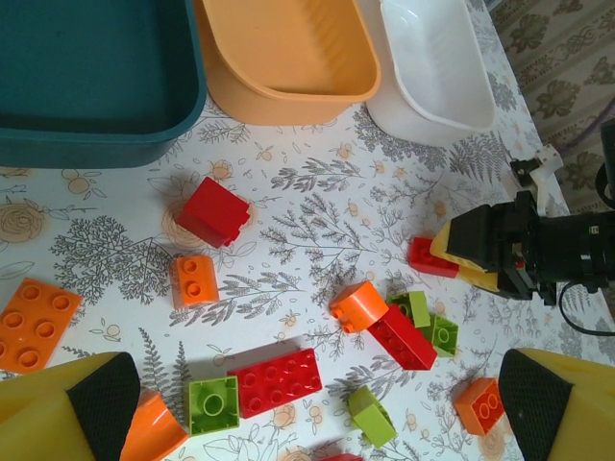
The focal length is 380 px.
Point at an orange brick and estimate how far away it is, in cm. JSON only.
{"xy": [193, 273], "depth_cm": 24.6}
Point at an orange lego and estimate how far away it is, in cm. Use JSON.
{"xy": [357, 306], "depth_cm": 31.0}
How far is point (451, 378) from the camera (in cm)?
37.1
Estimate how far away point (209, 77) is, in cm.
30.7
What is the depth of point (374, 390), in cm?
32.3
